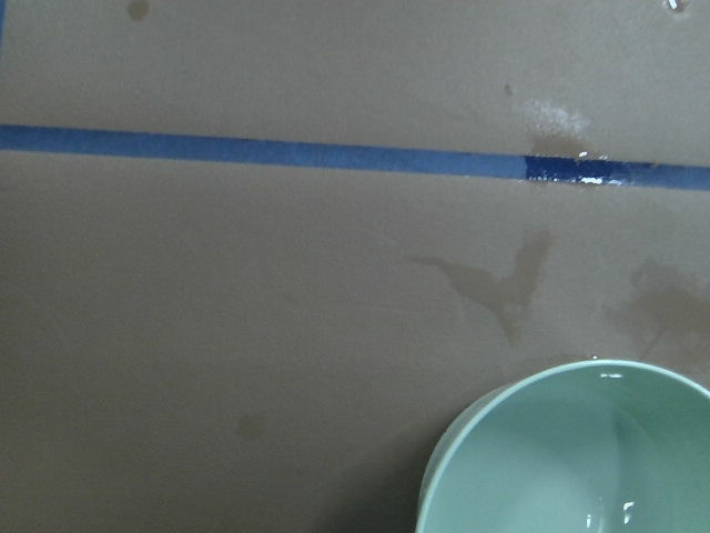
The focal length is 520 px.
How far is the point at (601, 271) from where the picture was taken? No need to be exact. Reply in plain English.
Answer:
The distance from the camera to the point at (601, 271) is 20 cm.
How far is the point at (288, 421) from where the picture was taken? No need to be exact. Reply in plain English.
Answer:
The distance from the camera to the point at (288, 421) is 19 cm.
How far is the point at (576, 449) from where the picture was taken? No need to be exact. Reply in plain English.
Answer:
The distance from the camera to the point at (576, 449) is 19 cm.
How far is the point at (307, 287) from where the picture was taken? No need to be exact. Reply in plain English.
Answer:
The distance from the camera to the point at (307, 287) is 19 cm.
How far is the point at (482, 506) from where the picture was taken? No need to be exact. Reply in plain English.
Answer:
The distance from the camera to the point at (482, 506) is 19 cm.
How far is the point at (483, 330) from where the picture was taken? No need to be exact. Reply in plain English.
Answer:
The distance from the camera to the point at (483, 330) is 20 cm.
